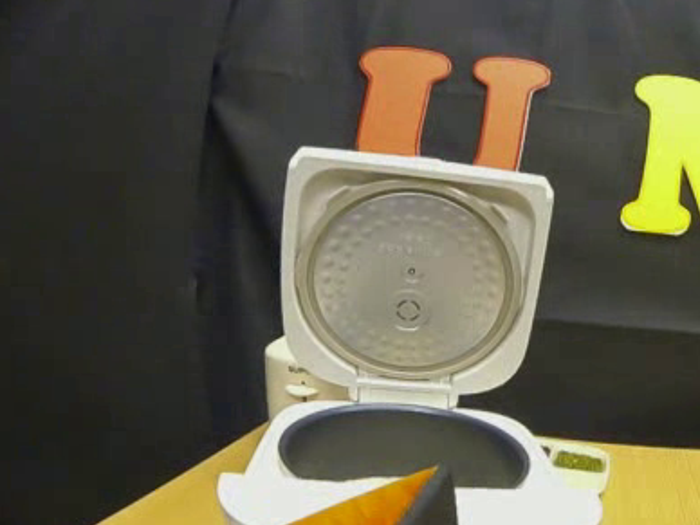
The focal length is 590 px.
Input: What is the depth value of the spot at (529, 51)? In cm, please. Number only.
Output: 85.2
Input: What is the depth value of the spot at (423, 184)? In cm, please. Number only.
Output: 47.1
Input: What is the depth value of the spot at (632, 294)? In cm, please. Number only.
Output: 79.8
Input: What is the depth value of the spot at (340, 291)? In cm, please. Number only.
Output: 51.9
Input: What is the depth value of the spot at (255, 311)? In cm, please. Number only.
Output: 100.0
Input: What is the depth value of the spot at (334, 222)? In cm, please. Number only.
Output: 49.3
